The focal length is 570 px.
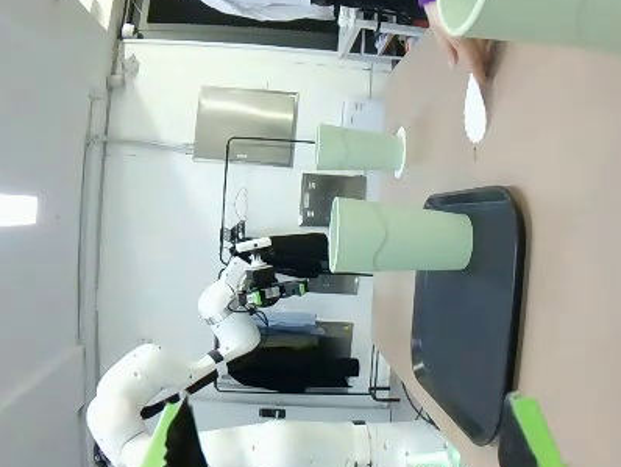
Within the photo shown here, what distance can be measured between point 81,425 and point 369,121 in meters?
3.27

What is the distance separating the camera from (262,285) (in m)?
1.21

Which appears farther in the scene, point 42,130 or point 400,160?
point 42,130

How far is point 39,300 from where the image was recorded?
11.222 ft

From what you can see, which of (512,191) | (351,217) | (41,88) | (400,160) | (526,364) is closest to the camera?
(526,364)

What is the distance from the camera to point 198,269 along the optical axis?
439.2 centimetres

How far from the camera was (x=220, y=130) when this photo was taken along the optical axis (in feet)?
14.64

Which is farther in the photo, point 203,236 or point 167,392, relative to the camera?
point 203,236

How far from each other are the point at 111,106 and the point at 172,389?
3.85 m

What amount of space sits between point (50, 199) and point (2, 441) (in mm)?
1622

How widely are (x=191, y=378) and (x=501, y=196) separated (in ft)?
2.99

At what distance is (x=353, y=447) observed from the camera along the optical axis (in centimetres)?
101.0

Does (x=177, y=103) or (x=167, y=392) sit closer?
(x=167, y=392)

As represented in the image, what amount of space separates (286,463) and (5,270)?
103.99 inches

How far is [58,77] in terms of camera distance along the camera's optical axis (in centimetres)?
352.9

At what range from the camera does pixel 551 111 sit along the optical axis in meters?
0.45

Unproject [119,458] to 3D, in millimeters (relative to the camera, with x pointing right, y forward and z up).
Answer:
(-383, 1018, -440)

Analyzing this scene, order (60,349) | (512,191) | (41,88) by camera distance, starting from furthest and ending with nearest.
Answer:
(60,349)
(41,88)
(512,191)

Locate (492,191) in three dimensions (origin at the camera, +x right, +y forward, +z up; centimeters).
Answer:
(18.2, 54.8, 4.3)

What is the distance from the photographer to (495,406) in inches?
20.47

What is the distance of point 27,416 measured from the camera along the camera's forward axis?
3121 mm

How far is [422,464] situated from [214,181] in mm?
3675

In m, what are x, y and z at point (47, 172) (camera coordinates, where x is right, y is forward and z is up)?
(-1.753, 3.490, 0.413)
